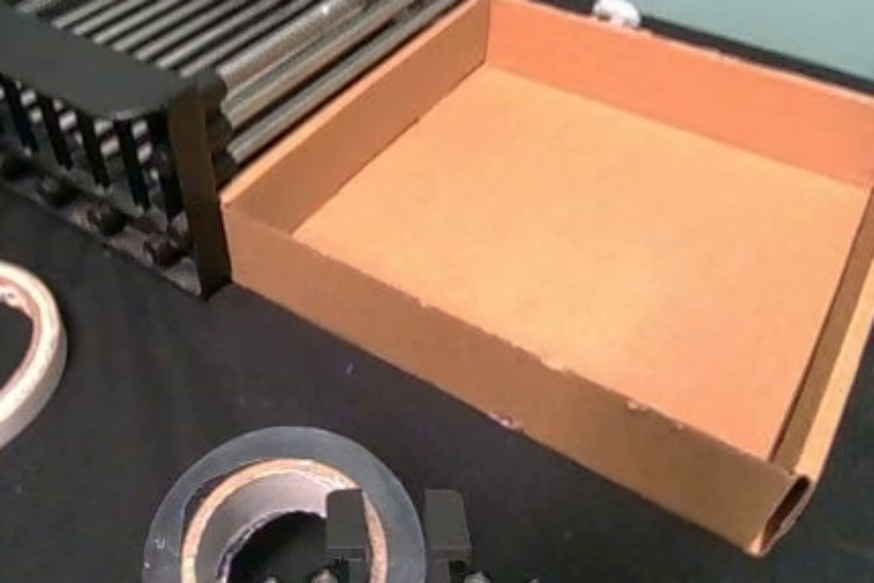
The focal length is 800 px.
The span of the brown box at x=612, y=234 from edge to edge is 20.0 cm.
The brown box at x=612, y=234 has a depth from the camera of 32.2 cm.
